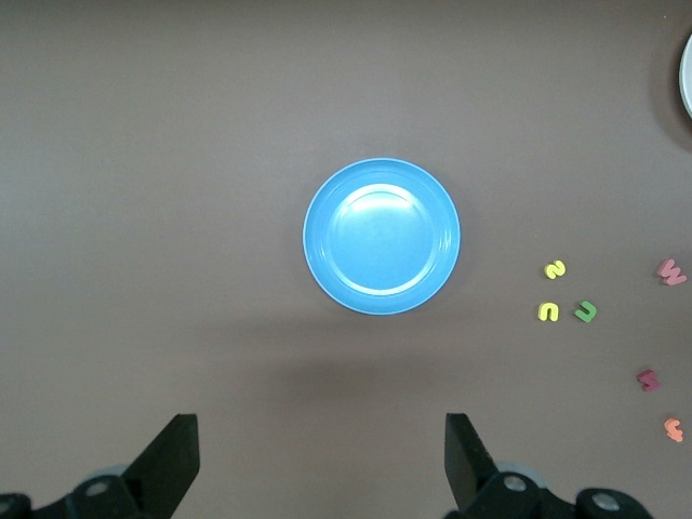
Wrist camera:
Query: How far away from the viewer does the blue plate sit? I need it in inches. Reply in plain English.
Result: The depth is 21.4 inches.
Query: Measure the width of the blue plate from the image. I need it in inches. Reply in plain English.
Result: Just about 7.8 inches.
